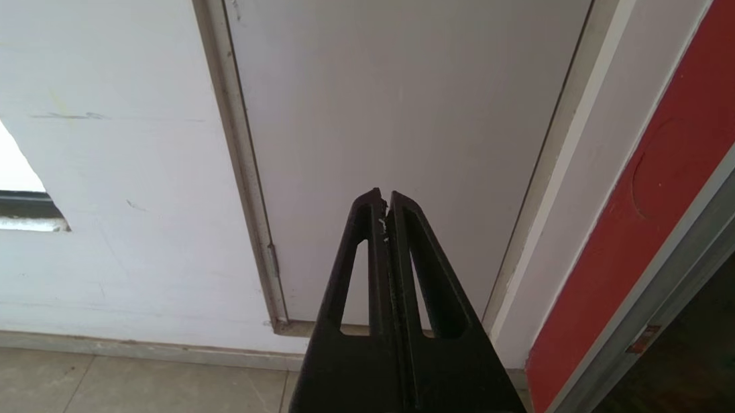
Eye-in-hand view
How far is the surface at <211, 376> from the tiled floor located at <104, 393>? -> approx 29.6 centimeters
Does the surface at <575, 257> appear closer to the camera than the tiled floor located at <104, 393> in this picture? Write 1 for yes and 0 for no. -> 1
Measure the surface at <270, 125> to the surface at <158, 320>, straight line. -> Estimated: 68.9 centimeters.
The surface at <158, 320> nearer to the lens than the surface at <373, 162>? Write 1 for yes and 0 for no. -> 0
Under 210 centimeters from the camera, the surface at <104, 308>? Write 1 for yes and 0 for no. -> 1
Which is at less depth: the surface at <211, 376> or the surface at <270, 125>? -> The surface at <270, 125> is closest.
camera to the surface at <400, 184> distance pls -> Estimated at 81.5 centimeters.
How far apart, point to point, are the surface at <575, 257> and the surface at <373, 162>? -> The distance is about 43.4 centimeters.
